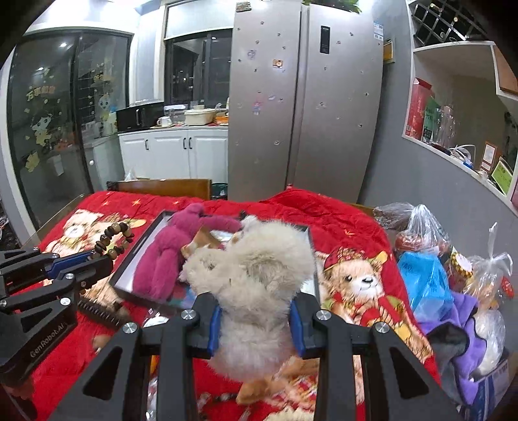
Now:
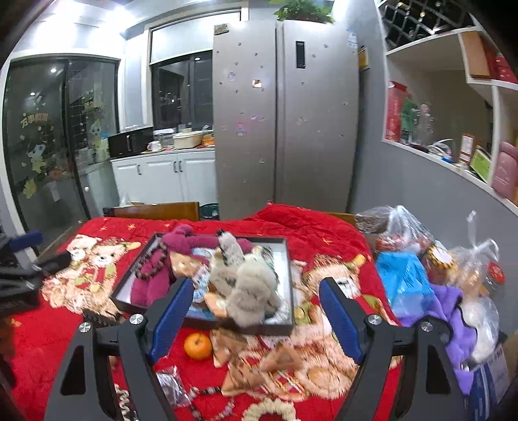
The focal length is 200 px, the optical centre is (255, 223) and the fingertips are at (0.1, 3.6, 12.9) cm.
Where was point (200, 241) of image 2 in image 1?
[216, 223]
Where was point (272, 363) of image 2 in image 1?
[293, 368]
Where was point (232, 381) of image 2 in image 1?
[250, 389]
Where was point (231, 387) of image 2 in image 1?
[248, 395]
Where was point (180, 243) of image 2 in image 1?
[193, 223]
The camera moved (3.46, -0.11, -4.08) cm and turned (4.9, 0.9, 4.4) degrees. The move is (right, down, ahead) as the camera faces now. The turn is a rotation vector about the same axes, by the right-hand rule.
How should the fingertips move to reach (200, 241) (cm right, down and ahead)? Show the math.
Same point in image 1: (216, 223)
Lens distortion: too large to triangulate
Depth ≈ 36.3 cm
Right of the camera ≈ -10.3 cm
Down from the camera ≈ 3.3 cm
From the fingertips = (right, down, depth) - fingertips = (-10.3, 3.3, 36.3) - (0.1, 3.6, 12.9) = (-10.4, -0.3, 23.4) cm
Between the fingers? no
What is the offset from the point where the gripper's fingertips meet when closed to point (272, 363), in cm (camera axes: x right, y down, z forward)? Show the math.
Same point in image 1: (293, 368)
Lens distortion: too large to triangulate
Depth ≈ 20.5 cm
Right of the camera ≈ 2.1 cm
Down from the camera ≈ 17.5 cm
From the fingertips = (right, down, depth) - fingertips = (2.1, 17.5, 20.5) - (0.1, 3.6, 12.9) = (2.0, 13.9, 7.6) cm
Between the fingers? no
